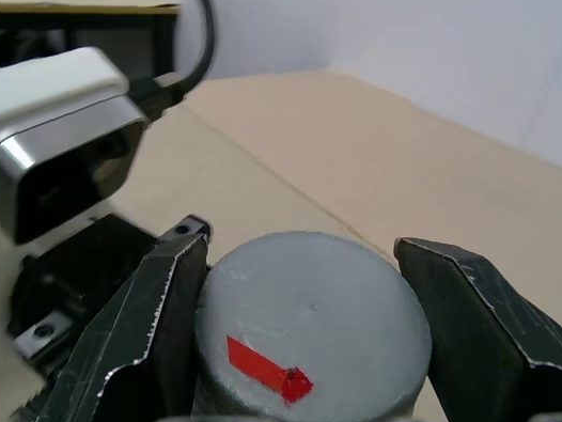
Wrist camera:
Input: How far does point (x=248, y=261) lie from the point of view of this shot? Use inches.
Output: 3.6 inches
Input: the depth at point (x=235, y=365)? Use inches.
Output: 2.9 inches
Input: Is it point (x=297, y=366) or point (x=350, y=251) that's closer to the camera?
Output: point (x=297, y=366)
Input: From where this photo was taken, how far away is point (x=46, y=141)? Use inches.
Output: 4.0 inches
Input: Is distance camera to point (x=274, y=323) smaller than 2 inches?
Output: no
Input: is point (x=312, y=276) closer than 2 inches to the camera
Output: no
